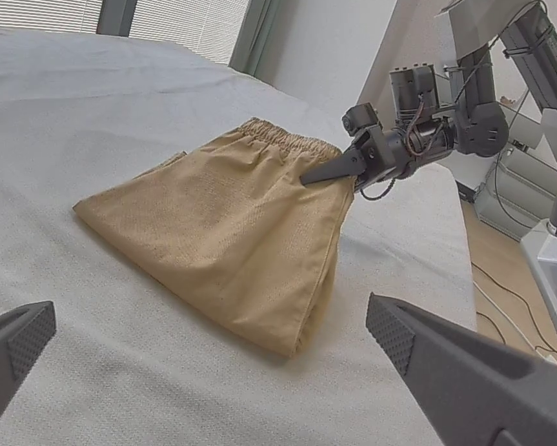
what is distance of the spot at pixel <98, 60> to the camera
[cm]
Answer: Estimated at 78.0 cm.
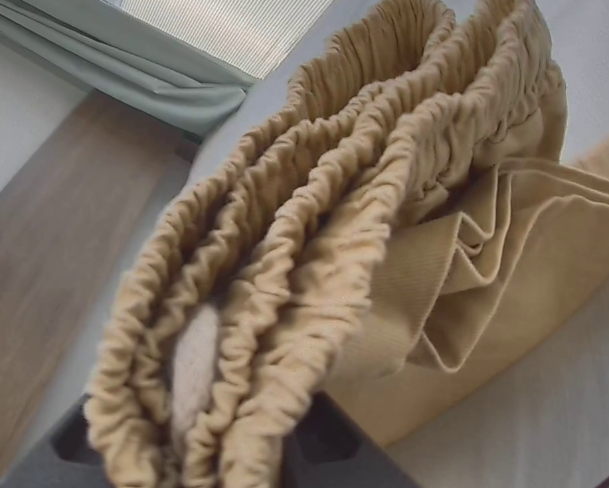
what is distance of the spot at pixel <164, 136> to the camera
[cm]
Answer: Estimated at 111.4 cm.
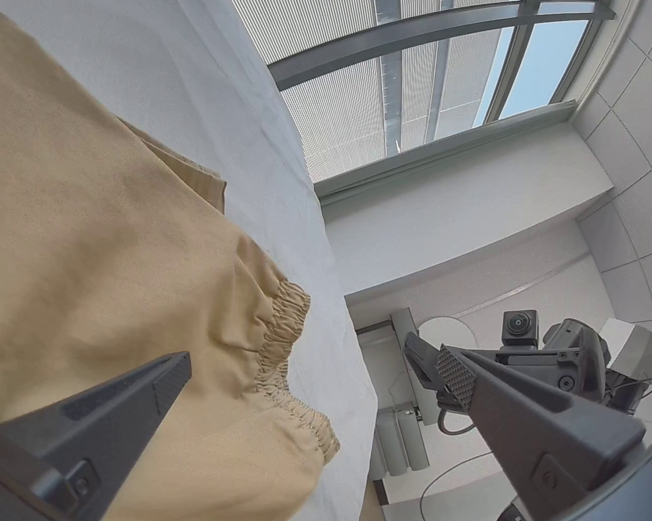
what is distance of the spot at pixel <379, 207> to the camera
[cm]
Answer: Estimated at 202.7 cm.
